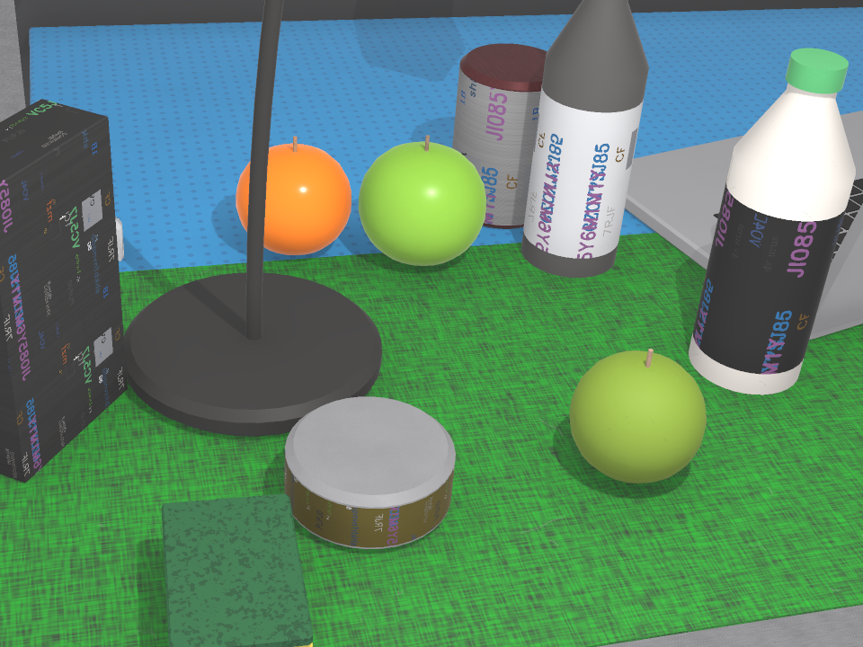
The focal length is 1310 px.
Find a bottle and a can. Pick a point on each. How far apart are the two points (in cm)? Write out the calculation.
Bottle: at (776, 234), depth ≈ 71.1 cm
Can: at (369, 472), depth ≈ 63.3 cm
Offset across the image ≈ 24.8 cm
Depth offset = 71.1 − 63.3 = 7.8 cm
Total distance = √(offset across the image² + depth offset²) = √(24.8² + 7.8²) = 26.0 cm
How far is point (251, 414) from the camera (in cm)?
69.4
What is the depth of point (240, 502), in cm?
61.5
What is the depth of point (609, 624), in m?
0.61
